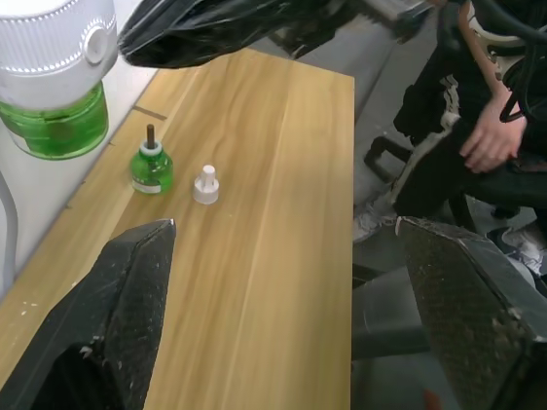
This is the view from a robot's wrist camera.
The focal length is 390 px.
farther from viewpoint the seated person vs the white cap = seated person
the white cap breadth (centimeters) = 2.5
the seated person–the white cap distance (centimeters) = 68.3
